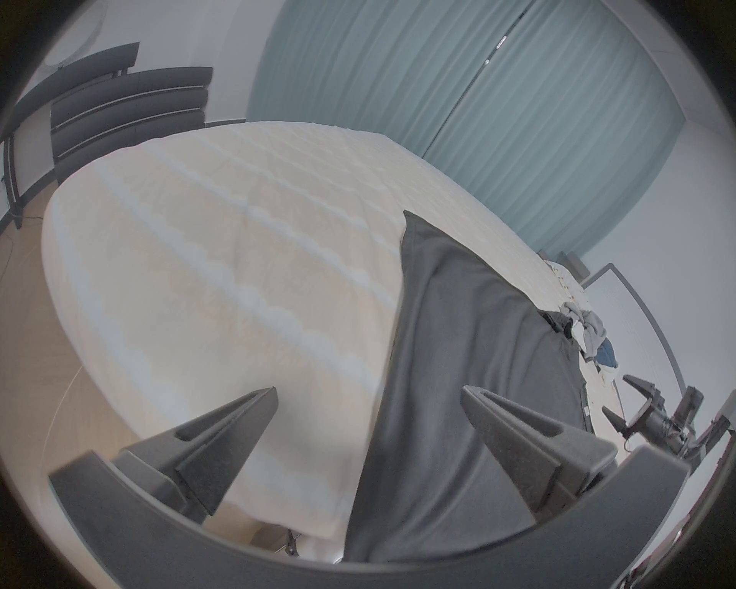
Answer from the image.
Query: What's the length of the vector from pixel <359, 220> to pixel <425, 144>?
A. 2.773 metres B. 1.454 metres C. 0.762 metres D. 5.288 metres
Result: B.
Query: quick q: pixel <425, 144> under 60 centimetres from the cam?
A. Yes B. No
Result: B.
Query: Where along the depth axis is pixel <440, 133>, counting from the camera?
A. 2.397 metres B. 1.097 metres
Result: B.
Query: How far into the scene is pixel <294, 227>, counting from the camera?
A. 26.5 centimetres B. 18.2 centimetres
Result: B.
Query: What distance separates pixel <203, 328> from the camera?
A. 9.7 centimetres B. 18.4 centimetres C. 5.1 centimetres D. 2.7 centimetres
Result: A.
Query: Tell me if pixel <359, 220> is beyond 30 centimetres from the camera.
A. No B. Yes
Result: A.
